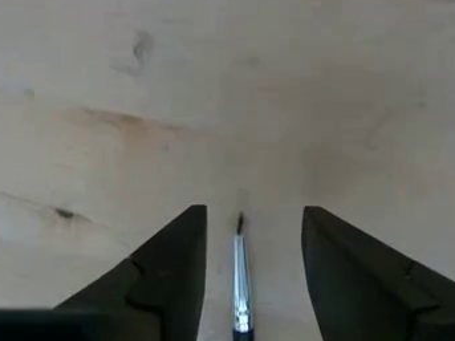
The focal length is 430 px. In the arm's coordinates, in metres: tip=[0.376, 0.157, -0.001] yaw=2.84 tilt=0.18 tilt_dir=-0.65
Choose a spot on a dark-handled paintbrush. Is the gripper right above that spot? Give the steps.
Dark-handled paintbrush: at (242, 305)
Spot straight below the gripper: (259, 206)
Offset right in the picture ≈ -0.004 m
Offset up in the picture ≈ -0.033 m
Picture right, in the arm's axes = (cos(yaw), sin(yaw)) = (cos(2.84), sin(2.84)) = (-0.955, 0.297)
Picture up, in the arm's axes = (-sin(yaw), cos(yaw)) = (-0.297, -0.955)
Move = offset right * picture right + offset up * picture up = -0.004 * (-0.955, 0.297) + (-0.033) * (-0.297, -0.955) = (0.014, 0.030) m
New position = tip + move = (0.376, 0.157) + (0.014, 0.030) = (0.390, 0.187) m
Distance to move = sqrt(0.014^2 + 0.030^2) = 0.033 m
Lined up (within 0.02 m)? 0.033 >= 0.02, so no
